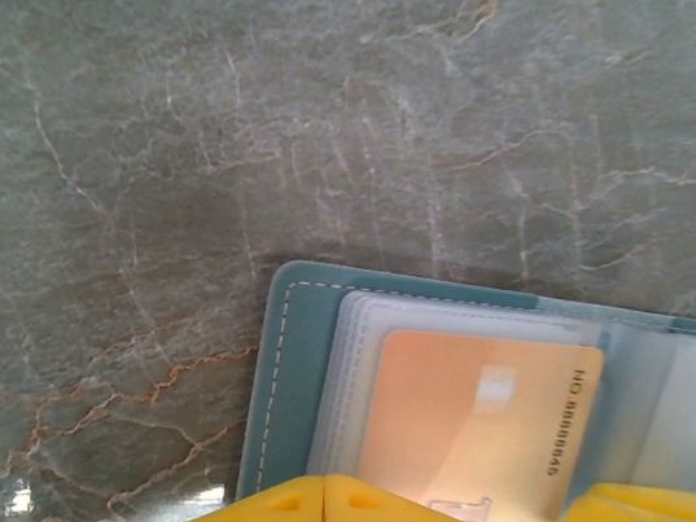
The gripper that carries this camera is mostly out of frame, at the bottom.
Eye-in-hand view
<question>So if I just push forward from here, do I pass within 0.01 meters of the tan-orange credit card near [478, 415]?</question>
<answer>No</answer>
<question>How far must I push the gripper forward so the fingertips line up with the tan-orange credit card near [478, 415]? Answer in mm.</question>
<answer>Looks like 15 millimeters.</answer>
